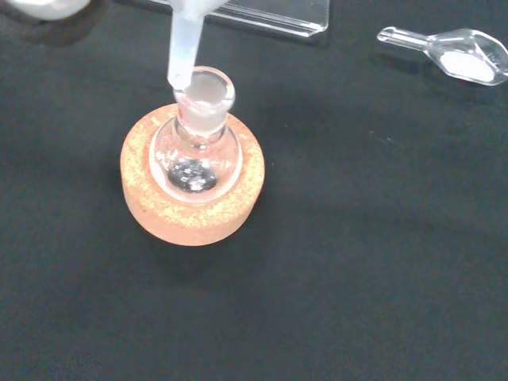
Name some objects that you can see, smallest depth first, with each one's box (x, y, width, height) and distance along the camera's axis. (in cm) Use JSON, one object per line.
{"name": "round-bottom glass flask", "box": [149, 67, 93, 135], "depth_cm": 24.7}
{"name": "clear glass weighing funnel", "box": [377, 27, 131, 59], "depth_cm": 37.0}

